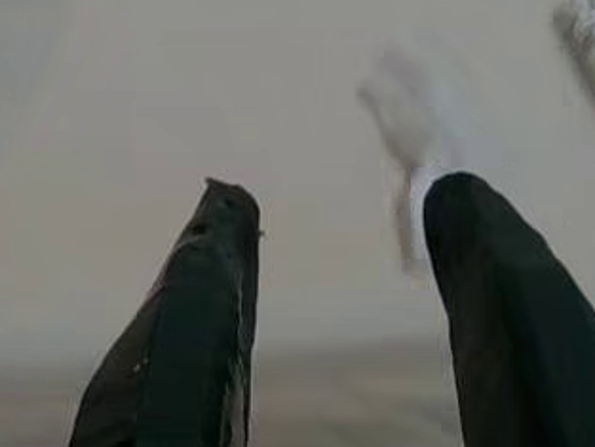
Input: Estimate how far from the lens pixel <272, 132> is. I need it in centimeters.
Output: 30.9 cm.
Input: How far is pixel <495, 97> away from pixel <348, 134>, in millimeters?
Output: 62 mm.
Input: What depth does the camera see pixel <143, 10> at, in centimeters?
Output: 34.3 cm.
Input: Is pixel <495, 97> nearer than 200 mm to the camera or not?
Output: No.
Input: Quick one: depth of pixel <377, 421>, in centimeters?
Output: 28.3 cm.
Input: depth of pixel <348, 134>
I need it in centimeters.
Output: 30.7 cm.
